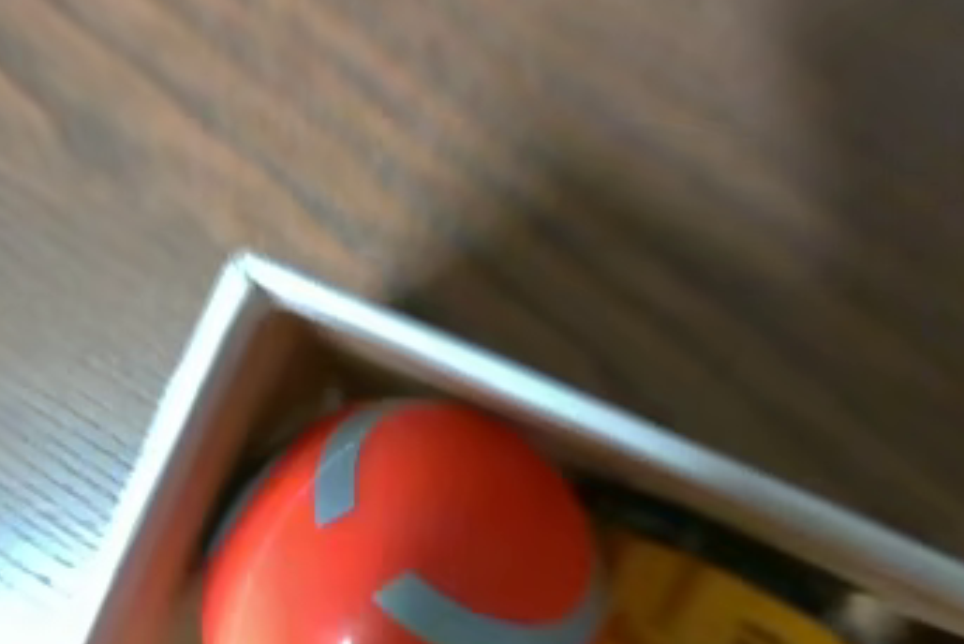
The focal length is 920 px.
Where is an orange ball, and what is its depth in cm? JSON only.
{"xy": [403, 589], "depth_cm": 11.9}
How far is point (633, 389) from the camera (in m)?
0.19
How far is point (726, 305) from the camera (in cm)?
18.8
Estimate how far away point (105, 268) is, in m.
0.19
